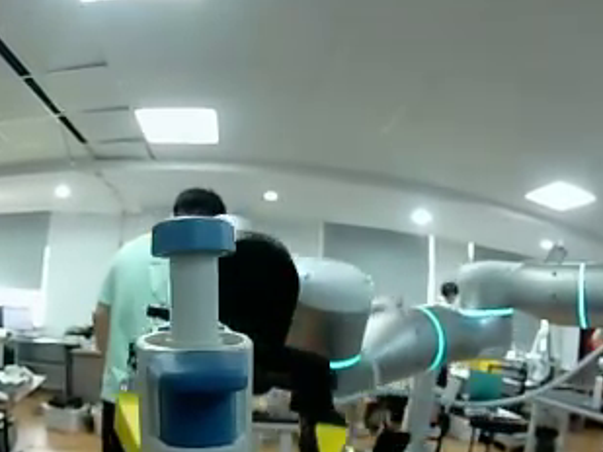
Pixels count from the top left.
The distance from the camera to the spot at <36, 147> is 125.2 in.
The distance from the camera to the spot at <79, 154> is 137.6 in.
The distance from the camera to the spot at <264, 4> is 72.8 in.
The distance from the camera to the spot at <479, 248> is 241.7 in.
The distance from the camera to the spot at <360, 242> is 226.1 in.
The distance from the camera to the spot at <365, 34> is 81.1 in.
